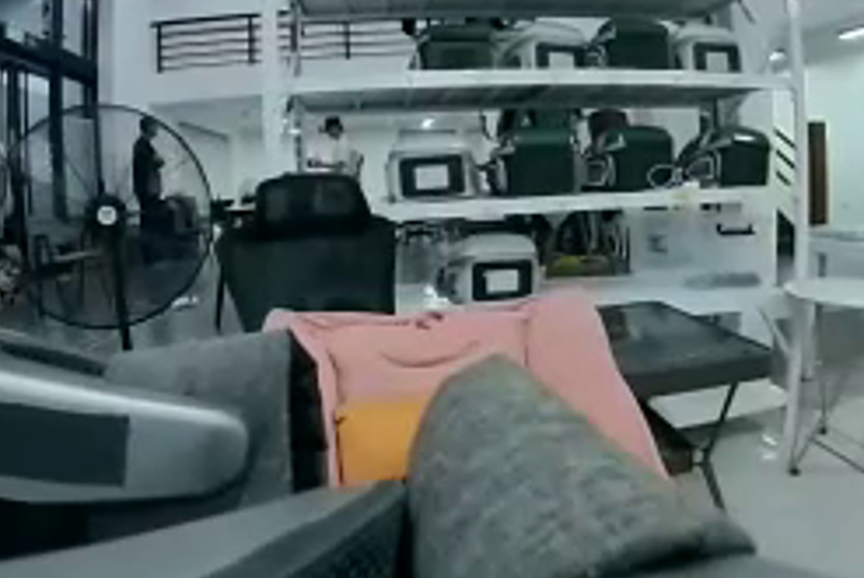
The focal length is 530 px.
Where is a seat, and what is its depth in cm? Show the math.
Position in the image: (316, 243)
Edges: (220, 258), (393, 235)
Size in pixels = √((393 - 220)² + (258 - 235)²) = 175 px
True size ≈ 51.9 cm
Depth = focal length · true size / size in pixels = 530 · 51.9 / 175 = 157.2 cm
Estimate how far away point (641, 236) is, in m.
2.383
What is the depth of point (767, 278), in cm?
210.2
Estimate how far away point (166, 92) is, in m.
7.097
